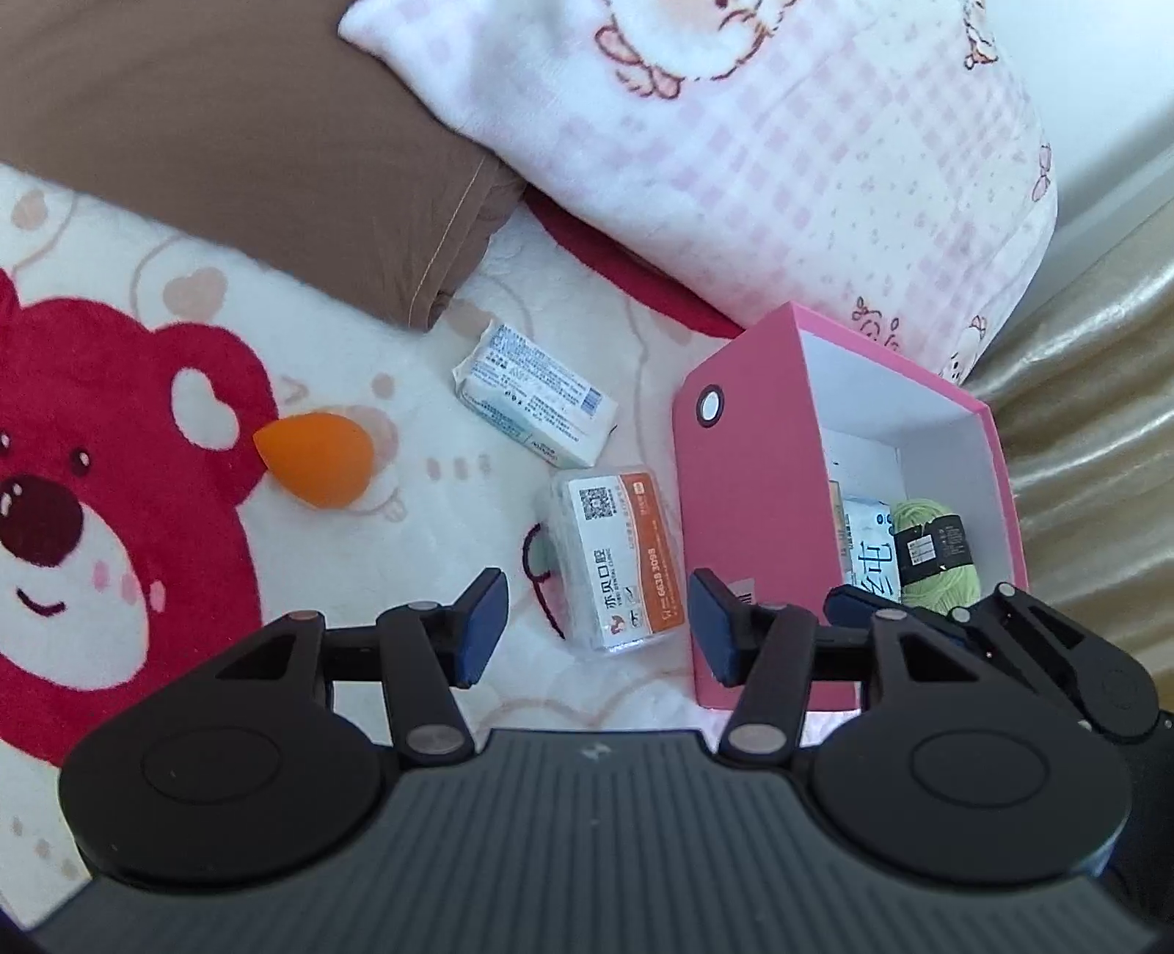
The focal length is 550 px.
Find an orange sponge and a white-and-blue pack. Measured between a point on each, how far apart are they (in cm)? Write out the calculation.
Orange sponge: pixel (316, 459), depth ≈ 20.3 cm
White-and-blue pack: pixel (536, 397), depth ≈ 26.8 cm
Difference in the image plane ≈ 9.0 cm
Depth difference = 26.8 - 20.3 = 6.5 cm
Straight-line distance = √(difference in the image plane² + depth difference²) = √(9.0² + 6.5²) = 11.1 cm
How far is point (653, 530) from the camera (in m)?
0.268
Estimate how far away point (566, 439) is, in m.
0.274
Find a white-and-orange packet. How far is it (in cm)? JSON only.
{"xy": [617, 566], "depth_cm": 25.1}
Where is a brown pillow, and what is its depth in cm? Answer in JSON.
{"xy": [257, 140], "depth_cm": 18.8}
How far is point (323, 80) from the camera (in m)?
0.185
